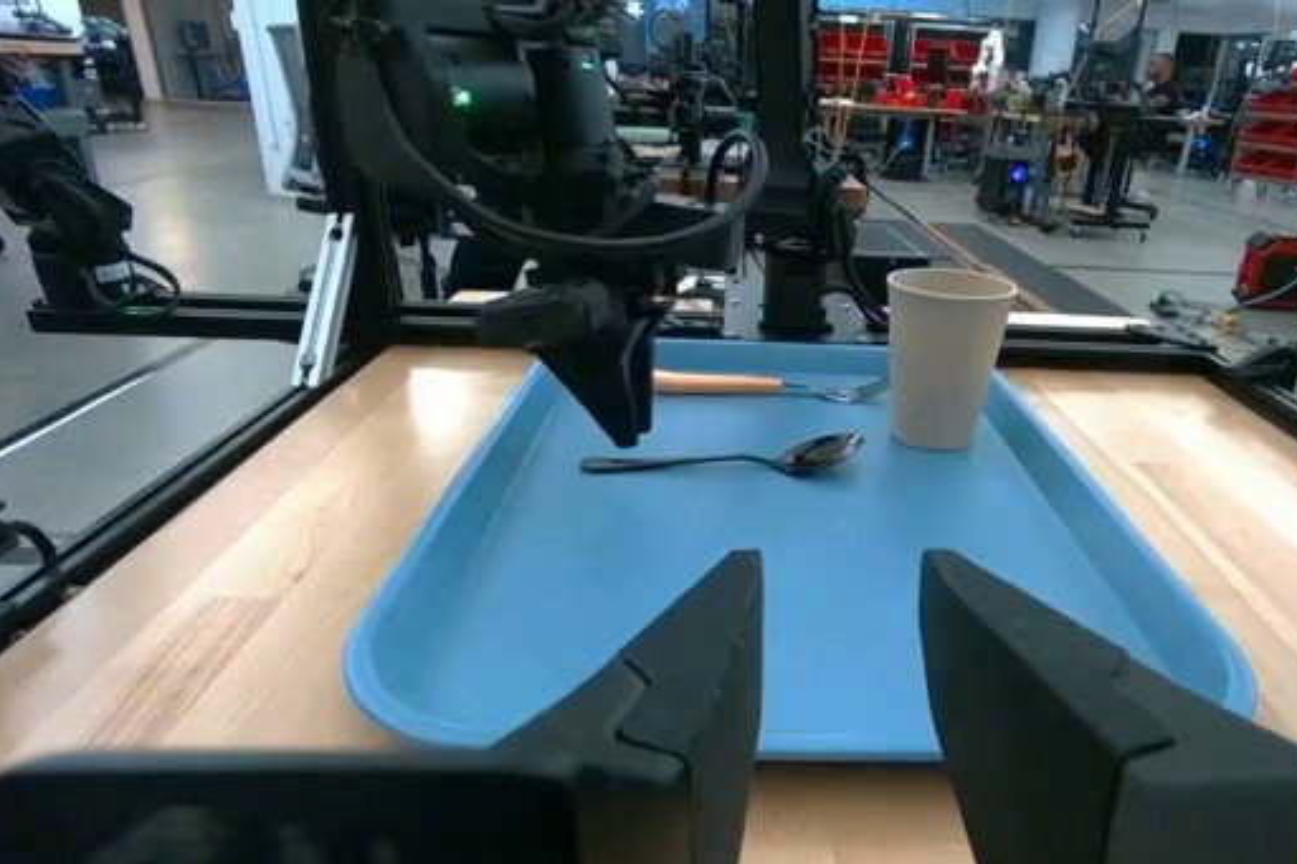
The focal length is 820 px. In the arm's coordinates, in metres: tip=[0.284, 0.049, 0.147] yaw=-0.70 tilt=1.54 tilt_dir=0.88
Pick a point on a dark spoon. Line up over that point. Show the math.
Dark spoon: at (728, 457)
Where the gripper would land: below the picture
Gap right in the picture ≈ -0.030 m
Gap up in the picture ≈ 0.379 m
Picture right, in the arm's axes = (cos(yaw), sin(yaw)) = (cos(-0.70), sin(-0.70)) = (0.765, -0.644)
Picture up, in the arm's axes = (-sin(yaw), cos(yaw)) = (0.644, 0.765)
Move = gap right · picture right + gap up · picture up = -0.030 · (0.765, -0.644) + 0.379 · (0.644, 0.765) = (0.221, 0.309) m
Goal = tip + move = (0.284, 0.049) + (0.221, 0.309) = (0.505, 0.358) m
Length of the move = √(0.221² + 0.309²) = 0.380 m
Lined up to begin with (within 0.02 m)? 0.380 ≥ 0.02, so no
